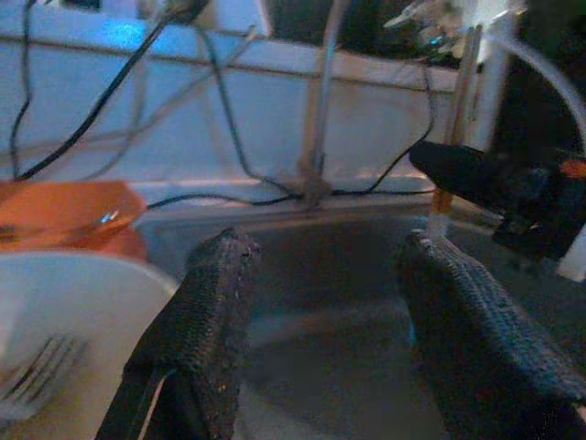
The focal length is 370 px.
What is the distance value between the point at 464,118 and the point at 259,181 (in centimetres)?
36.6

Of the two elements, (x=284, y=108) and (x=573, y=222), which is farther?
(x=284, y=108)

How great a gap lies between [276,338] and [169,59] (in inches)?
15.37

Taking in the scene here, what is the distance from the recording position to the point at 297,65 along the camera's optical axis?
0.521 meters

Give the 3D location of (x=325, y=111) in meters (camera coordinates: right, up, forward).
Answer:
(0.045, 0.159, 0.544)

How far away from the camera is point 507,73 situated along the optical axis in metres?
0.591

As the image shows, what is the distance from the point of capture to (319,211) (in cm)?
57.2

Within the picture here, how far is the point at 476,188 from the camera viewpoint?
22.6cm

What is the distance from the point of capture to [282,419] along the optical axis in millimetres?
415

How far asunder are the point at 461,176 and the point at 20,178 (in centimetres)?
43.1

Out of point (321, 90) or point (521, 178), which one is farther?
point (321, 90)

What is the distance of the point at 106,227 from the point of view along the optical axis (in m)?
0.285

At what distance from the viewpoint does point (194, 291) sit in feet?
0.233

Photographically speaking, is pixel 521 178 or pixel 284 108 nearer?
pixel 521 178

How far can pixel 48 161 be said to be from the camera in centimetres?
39.5

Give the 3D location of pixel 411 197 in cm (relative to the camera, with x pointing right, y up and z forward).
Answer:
(21.4, 4.2, 68.3)

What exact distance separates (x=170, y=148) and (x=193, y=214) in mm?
91
